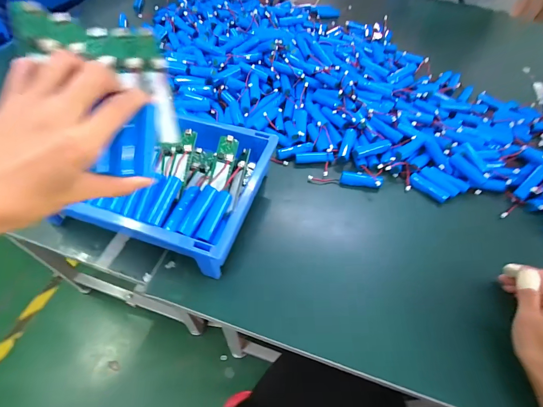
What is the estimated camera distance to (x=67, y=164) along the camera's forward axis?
0.203 meters

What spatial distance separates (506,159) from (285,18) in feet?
2.027

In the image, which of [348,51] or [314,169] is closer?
[314,169]

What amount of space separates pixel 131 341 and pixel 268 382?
2.577 feet

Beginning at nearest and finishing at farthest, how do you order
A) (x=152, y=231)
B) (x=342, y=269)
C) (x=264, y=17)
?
1. (x=152, y=231)
2. (x=342, y=269)
3. (x=264, y=17)

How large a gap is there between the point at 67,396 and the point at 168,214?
101.8 centimetres

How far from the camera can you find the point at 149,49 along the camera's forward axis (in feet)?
0.977

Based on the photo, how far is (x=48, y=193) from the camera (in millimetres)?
207

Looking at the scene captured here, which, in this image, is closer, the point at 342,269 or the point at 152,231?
the point at 152,231

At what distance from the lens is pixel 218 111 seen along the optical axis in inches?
23.57

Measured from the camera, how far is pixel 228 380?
38.91 inches

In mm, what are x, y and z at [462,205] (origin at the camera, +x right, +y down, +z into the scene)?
(314, 3, 487)

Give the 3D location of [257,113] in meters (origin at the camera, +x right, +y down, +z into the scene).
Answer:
(-0.027, -0.170, 0.560)

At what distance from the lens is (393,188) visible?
1.658 feet

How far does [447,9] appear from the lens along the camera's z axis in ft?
3.558

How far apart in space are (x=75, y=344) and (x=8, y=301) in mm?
516

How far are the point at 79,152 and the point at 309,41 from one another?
0.612 meters

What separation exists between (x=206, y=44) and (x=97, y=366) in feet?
3.538

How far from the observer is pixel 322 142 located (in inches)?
20.91

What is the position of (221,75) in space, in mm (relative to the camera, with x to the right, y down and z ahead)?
(-102, -261, 604)

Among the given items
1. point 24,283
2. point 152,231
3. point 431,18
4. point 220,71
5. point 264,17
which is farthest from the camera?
point 24,283

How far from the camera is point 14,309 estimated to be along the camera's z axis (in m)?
1.279

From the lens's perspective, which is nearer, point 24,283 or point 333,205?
point 333,205
